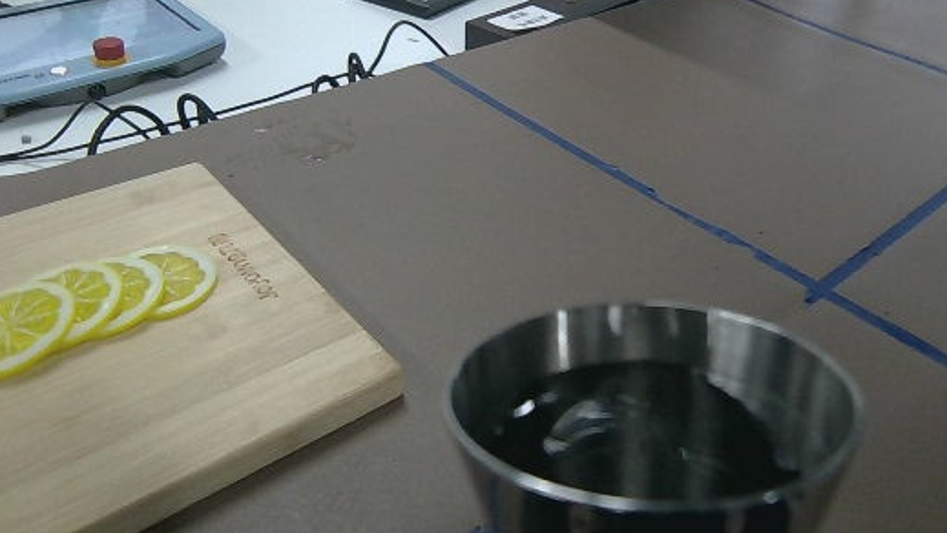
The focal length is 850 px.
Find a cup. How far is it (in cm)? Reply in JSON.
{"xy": [657, 449], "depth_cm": 12.2}
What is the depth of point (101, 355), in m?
0.392
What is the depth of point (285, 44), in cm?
100.1
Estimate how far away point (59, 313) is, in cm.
39.7
